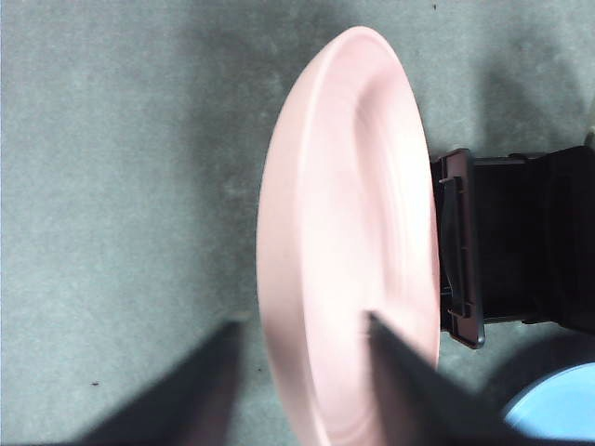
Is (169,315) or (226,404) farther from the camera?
(169,315)

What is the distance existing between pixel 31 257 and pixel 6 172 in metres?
0.05

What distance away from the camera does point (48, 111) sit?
26.3cm

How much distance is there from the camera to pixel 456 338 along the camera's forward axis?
0.807ft

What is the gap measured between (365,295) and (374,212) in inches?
1.89

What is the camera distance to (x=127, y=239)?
0.879 feet

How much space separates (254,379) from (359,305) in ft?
0.33

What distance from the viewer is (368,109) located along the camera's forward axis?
23.0 cm

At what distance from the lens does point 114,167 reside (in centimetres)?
26.8

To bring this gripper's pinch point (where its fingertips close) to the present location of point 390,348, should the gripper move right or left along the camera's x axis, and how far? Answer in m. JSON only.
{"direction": "right", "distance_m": 0.019}

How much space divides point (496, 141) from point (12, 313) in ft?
1.11

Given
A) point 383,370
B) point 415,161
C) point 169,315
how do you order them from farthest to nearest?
1. point 169,315
2. point 415,161
3. point 383,370

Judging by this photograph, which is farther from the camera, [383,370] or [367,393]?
[367,393]

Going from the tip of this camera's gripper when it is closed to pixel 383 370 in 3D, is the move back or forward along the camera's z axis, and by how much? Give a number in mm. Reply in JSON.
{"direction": "back", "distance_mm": 31}

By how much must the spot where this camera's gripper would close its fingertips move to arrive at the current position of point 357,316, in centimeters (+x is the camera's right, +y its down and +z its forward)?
(2.7, 1.9, 9.8)

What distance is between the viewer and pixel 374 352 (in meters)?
0.10

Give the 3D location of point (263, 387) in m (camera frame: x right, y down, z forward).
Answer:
(-0.027, 0.108, 0.277)

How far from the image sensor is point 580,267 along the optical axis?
249 mm

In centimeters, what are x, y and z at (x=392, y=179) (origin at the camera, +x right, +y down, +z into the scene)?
(5.2, -2.6, 24.8)

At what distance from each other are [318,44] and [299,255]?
21.5cm

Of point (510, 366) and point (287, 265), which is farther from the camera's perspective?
point (510, 366)

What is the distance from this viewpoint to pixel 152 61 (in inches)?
10.76

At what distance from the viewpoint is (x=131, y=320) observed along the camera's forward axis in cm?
26.7

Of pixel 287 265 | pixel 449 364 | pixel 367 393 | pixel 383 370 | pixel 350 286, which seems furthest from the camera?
pixel 449 364

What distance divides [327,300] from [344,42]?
11.3 cm

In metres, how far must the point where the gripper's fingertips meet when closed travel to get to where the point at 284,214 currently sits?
0.03

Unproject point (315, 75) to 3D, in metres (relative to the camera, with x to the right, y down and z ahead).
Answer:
(0.004, -0.050, 0.142)
